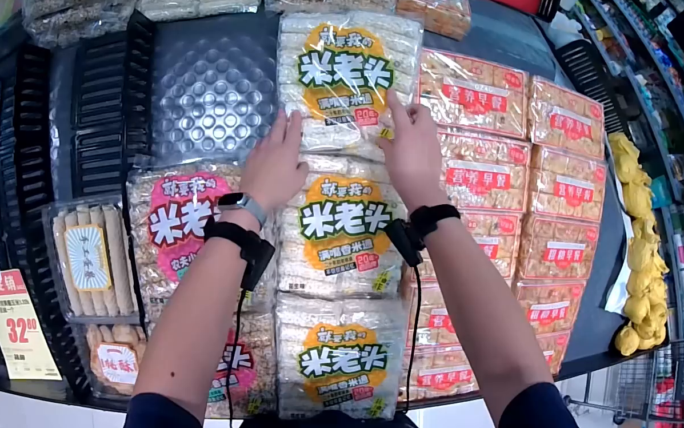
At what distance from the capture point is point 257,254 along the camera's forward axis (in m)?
0.42

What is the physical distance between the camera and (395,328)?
56.6cm

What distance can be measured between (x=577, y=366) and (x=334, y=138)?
0.97 meters

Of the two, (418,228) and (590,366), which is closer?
(418,228)

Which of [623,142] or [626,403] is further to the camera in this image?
[626,403]

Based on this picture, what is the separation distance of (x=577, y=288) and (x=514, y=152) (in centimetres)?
37.3

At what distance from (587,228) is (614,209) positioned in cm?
21.7

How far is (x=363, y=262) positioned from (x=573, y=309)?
53.9cm

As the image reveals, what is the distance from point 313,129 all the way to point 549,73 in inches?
20.66

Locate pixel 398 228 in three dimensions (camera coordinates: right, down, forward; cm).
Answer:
(7.7, 2.0, 48.2)

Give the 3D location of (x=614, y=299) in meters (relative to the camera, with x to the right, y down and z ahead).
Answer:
(0.785, 0.203, 0.767)

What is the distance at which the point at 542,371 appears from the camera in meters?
0.30

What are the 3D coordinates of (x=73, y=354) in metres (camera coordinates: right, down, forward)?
(-0.563, 0.258, 0.528)

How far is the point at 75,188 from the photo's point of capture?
1.753 feet

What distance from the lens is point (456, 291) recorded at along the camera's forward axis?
38.8cm

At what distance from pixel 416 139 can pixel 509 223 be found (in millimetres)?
275

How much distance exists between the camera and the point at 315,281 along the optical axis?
0.59 meters

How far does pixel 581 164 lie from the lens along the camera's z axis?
2.005ft

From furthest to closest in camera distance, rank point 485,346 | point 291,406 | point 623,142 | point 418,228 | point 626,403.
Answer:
point 626,403 → point 623,142 → point 291,406 → point 418,228 → point 485,346

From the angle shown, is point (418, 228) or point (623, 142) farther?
point (623, 142)

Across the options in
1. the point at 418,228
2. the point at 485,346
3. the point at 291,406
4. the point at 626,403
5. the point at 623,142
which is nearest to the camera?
the point at 485,346

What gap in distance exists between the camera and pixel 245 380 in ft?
1.72

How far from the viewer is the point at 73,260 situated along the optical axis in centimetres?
49.4
